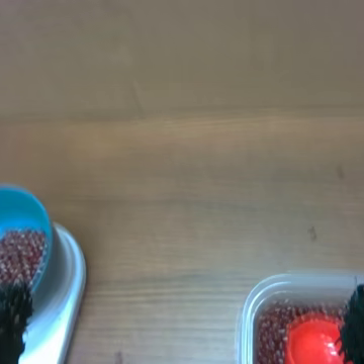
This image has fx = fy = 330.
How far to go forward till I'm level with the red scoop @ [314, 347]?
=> About 0.119 metres.
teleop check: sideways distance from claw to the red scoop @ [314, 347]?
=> 0.102 metres right.
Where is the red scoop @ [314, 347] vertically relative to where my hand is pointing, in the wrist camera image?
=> 0.169 metres down.
